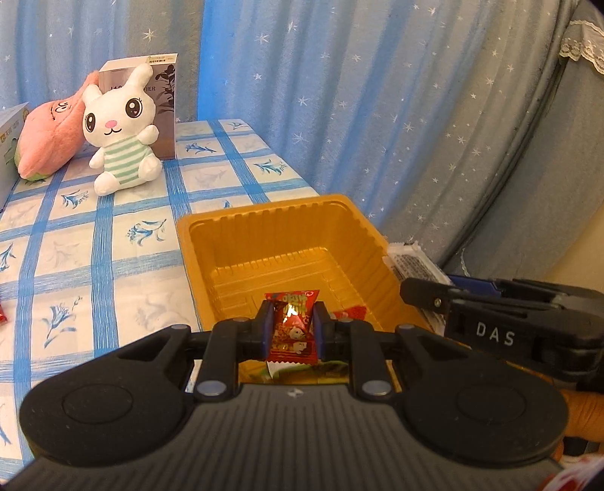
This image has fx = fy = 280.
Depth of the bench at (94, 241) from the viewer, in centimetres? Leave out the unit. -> 30.6
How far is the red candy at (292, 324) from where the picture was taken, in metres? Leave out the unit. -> 0.140
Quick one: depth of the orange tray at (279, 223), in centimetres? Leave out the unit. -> 33.6
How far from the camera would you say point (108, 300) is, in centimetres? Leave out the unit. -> 25.8
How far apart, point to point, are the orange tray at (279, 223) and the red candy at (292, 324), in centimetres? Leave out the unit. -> 20.6
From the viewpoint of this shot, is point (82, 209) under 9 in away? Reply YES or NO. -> NO
